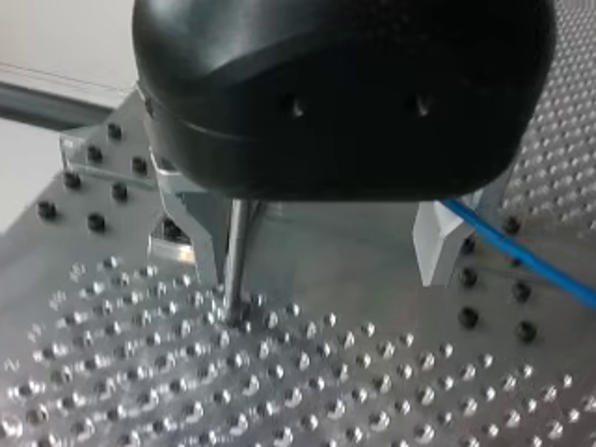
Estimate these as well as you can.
Prompt: Now find how far the spot at pixel [73, 423] is from the thin steel post near [235, 256]. Give it in meters.
Response: roughly 0.098 m

Prompt: Range to the thin steel post near [235, 256]? Give it in meters.
Response: roughly 0.258 m

Prompt: Is the separation between the spot at pixel [183, 393] and the camera under 0.41 m? Yes or no?
Response: yes

Prompt: Taking the spot at pixel [265, 373] as the reference, how far behind it is the spot at pixel [308, 241] in depth? Give it in meters.
Response: roughly 0.074 m

Prompt: Order the spot at pixel [15, 341] and the spot at pixel [289, 230] by distance to the camera: which is closest?
Response: the spot at pixel [15, 341]

Prompt: What's the z-distance of the spot at pixel [73, 423] from the camera? Give it in meters.
Response: roughly 0.232 m

Prompt: How far from the spot at pixel [289, 230] is the spot at pixel [472, 365]? Give it in meters.
Response: roughly 0.128 m

Prompt: depth from camera for the spot at pixel [472, 365]
Give it in meters.
Response: roughly 0.285 m

